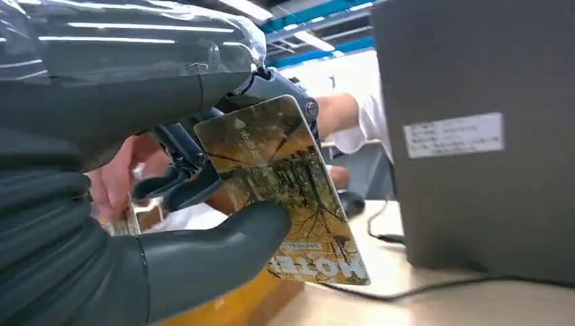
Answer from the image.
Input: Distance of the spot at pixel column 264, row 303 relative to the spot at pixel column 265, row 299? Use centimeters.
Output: 0.4 centimeters
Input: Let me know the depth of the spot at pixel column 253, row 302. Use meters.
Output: 0.263 meters
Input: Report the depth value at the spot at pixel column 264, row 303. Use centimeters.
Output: 27.1 centimeters
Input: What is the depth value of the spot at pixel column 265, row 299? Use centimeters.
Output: 27.3 centimeters
